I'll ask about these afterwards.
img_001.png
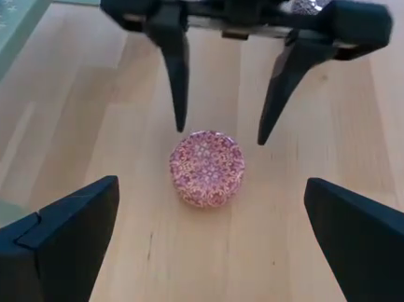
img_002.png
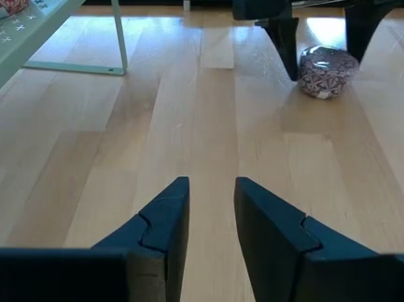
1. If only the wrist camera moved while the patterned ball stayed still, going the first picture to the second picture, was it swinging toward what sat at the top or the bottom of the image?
the bottom
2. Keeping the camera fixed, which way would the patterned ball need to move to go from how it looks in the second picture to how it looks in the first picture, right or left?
left
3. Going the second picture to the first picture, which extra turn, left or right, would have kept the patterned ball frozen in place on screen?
left
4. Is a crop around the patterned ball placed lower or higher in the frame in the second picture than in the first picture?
higher
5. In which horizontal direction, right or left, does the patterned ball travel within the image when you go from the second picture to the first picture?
left
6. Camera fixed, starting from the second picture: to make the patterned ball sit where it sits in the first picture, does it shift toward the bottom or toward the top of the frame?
toward the bottom
